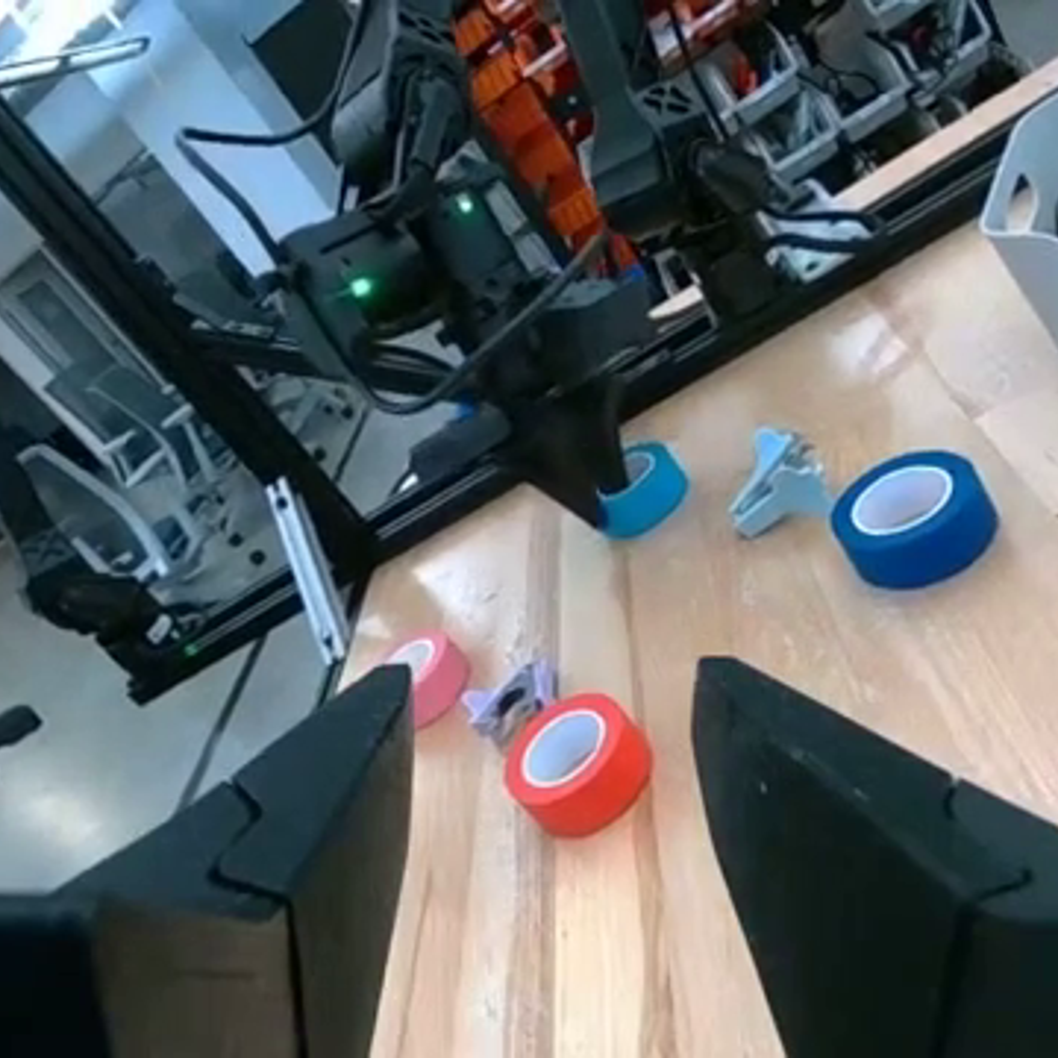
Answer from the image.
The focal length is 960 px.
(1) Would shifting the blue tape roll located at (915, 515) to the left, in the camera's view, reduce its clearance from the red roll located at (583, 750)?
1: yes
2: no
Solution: 1
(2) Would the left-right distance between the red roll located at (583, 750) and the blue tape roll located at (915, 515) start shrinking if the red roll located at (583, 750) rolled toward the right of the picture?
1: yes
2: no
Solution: 1
